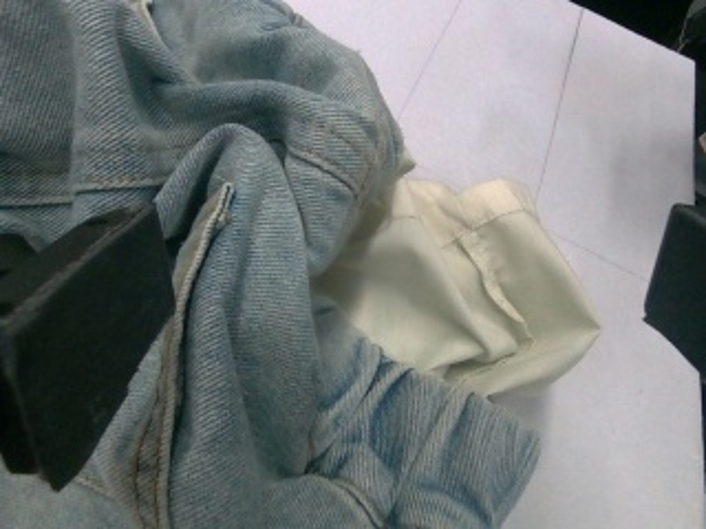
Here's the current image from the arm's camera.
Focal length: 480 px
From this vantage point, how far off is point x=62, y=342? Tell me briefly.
In camera coordinates, point x=62, y=342 has a depth of 6.2 cm.
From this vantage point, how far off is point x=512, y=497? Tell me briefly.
In camera coordinates, point x=512, y=497 has a depth of 13.5 cm.
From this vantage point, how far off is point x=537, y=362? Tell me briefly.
In camera coordinates, point x=537, y=362 has a depth of 16.2 cm.
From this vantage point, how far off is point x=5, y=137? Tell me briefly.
In camera coordinates, point x=5, y=137 has a depth of 12.4 cm.
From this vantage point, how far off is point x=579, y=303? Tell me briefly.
In camera coordinates, point x=579, y=303 has a depth of 17.5 cm.
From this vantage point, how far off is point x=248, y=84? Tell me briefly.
In camera coordinates, point x=248, y=84 has a depth of 12.4 cm.
